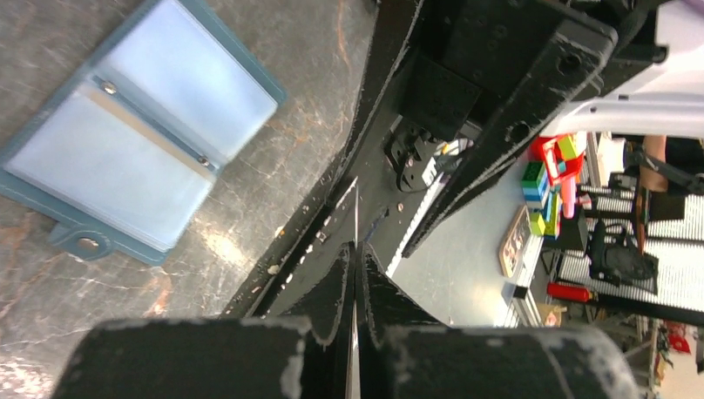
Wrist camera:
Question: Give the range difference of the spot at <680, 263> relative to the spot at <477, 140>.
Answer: ~289.3 centimeters

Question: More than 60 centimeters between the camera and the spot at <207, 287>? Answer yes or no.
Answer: no

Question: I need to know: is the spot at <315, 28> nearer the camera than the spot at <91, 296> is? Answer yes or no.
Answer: no

